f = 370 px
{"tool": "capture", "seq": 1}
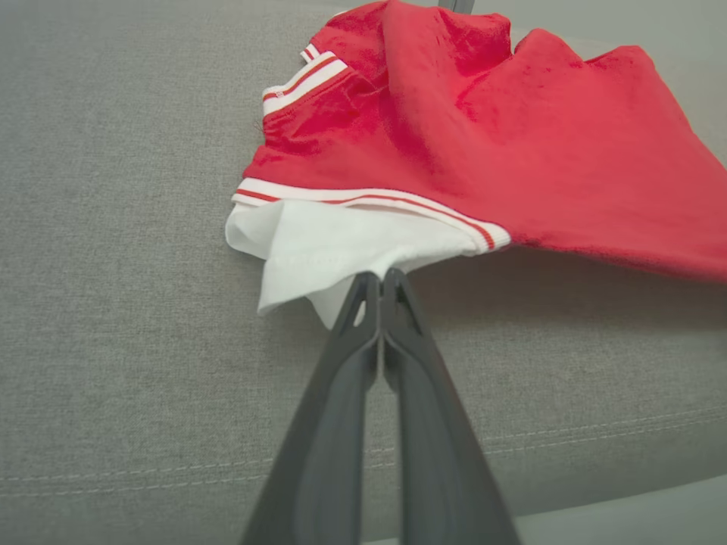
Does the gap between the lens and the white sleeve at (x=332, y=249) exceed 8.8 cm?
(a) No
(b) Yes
(b)
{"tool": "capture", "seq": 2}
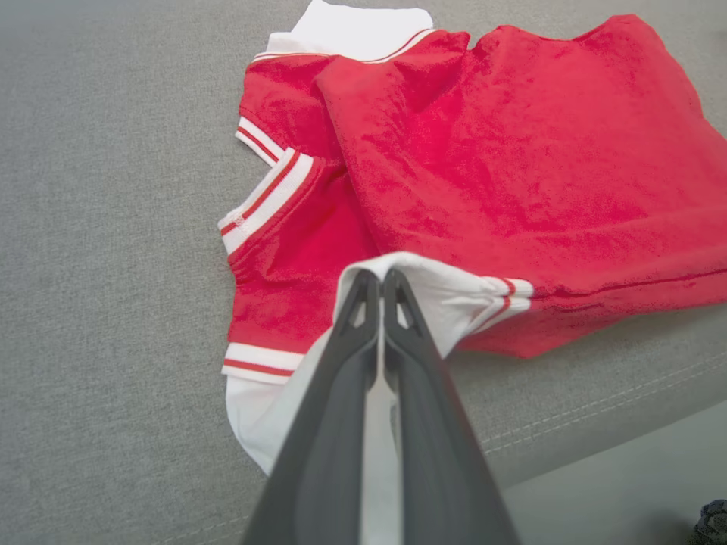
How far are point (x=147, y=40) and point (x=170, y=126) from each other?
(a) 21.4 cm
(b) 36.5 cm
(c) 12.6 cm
(c)
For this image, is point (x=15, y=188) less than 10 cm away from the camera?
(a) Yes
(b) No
(b)
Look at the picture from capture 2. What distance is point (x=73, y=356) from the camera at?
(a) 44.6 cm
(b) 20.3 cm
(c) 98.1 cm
(b)
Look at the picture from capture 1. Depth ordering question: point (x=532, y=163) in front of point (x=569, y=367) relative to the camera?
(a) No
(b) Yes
(a)
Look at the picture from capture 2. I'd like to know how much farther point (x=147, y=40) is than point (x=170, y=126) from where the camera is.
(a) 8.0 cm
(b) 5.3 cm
(b)
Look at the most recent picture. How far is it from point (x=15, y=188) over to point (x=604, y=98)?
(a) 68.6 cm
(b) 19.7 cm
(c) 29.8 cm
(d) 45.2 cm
(d)
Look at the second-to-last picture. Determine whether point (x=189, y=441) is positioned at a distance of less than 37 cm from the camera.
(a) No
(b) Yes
(b)
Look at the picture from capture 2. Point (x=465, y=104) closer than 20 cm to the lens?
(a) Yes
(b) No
(b)
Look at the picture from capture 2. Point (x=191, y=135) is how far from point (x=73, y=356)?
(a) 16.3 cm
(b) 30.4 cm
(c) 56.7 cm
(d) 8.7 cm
(a)
